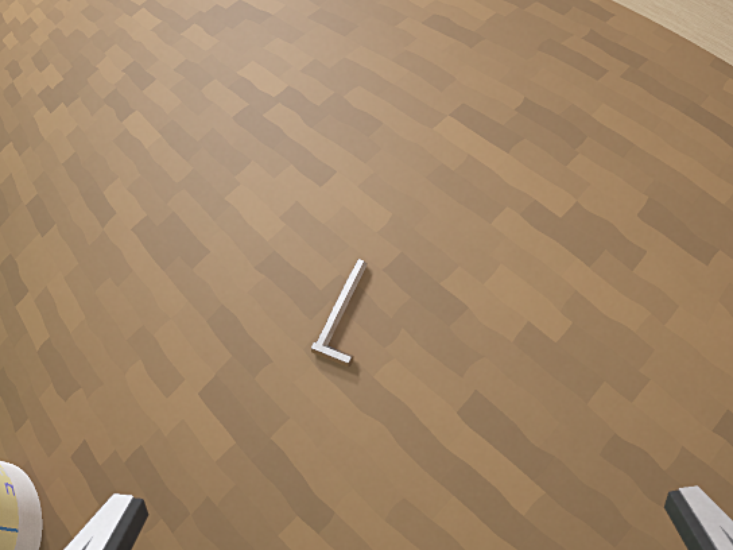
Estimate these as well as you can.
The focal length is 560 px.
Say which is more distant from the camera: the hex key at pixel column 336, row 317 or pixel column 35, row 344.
Pixel column 35, row 344

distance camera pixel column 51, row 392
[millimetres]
About 227 millimetres

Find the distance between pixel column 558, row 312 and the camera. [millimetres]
About 195 millimetres

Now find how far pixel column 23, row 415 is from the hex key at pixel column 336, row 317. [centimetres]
About 15.9 centimetres

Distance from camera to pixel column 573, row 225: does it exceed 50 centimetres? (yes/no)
No

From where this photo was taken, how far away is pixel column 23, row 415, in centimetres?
About 22.5 centimetres

